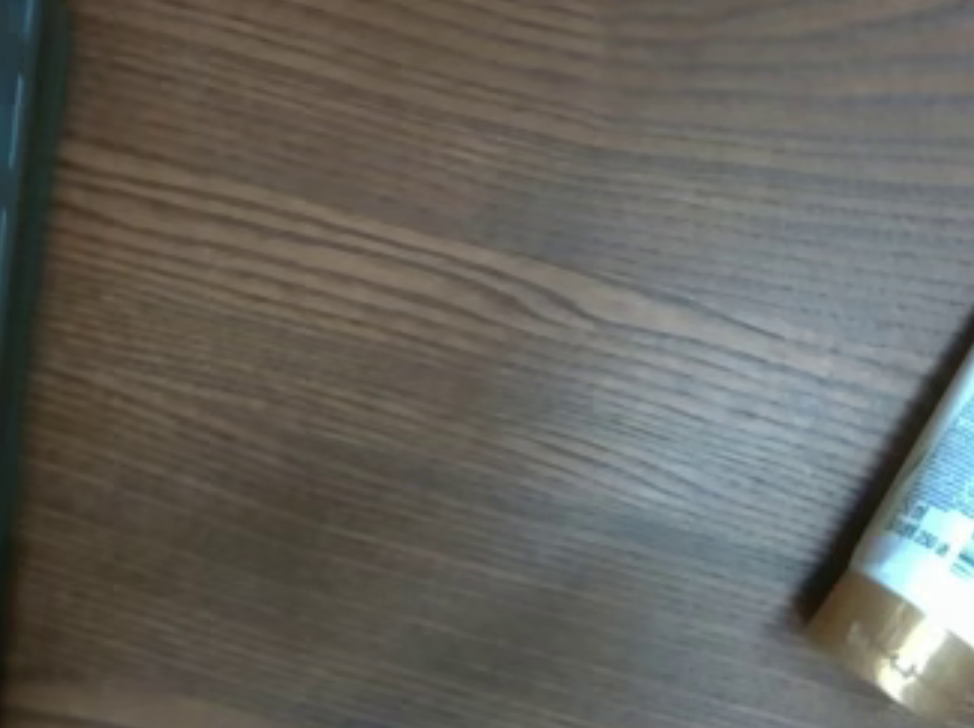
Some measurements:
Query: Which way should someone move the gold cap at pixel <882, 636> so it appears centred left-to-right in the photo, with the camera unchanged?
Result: left
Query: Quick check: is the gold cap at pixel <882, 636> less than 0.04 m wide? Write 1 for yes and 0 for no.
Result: 1
